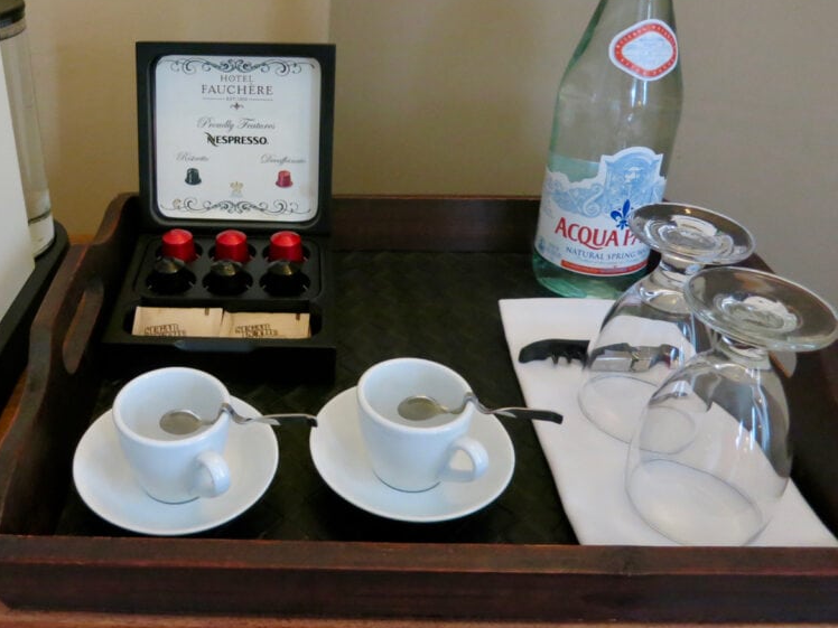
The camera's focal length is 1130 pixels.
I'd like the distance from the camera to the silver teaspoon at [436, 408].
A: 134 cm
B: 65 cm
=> B
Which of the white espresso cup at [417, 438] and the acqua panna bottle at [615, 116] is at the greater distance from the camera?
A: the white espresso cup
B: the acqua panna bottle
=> B
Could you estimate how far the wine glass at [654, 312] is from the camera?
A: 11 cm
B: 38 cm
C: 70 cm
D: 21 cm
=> C
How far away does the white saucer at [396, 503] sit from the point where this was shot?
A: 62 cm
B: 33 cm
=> A
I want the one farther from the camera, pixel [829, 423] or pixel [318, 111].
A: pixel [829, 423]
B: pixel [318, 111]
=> B
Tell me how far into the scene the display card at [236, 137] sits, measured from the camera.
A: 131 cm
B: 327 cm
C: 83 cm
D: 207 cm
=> C
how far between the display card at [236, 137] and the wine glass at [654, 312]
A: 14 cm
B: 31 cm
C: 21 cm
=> B
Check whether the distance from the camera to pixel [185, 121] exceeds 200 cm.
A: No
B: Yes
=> A
